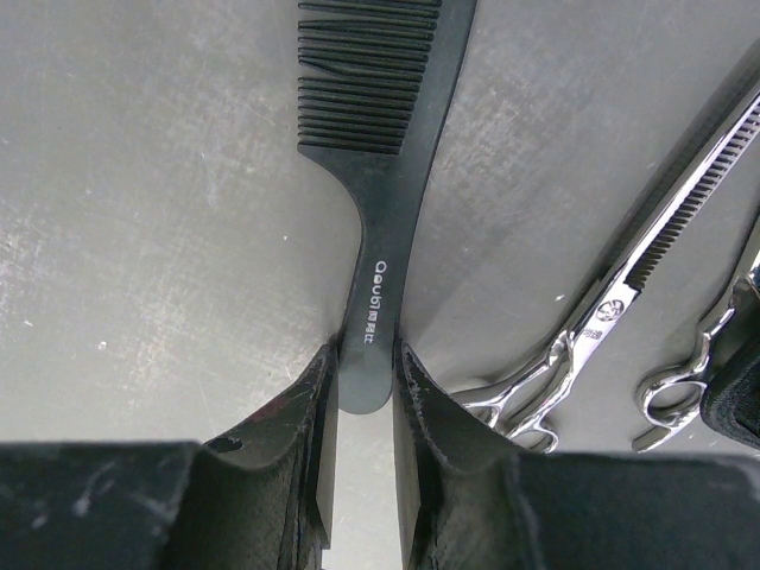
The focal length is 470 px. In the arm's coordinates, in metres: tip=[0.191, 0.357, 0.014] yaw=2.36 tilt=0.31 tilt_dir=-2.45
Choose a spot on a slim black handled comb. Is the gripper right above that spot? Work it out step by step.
Slim black handled comb: pixel (384, 58)
Where the gripper would land: (368, 351)
Gap right in the image ≈ 0.004 m
Gap up in the image ≈ 0.086 m
Image right, in the arm's axes = (cos(yaw), sin(yaw)) = (cos(2.36), sin(2.36)) = (-0.710, 0.704)
Image up, in the arm's axes = (-sin(yaw), cos(yaw)) = (-0.704, -0.710)
Move = gap right * image right + gap up * image up = 0.004 * (-0.710, 0.704) + 0.086 * (-0.704, -0.710) = (-0.063, -0.058) m
Target = tip + move = (0.191, 0.357) + (-0.063, -0.058) = (0.128, 0.299) m
Length of the move = sqrt((-0.063)^2 + (-0.058)^2) = 0.086 m
Lined up (within 0.02 m)? 0.086 >= 0.02, so no
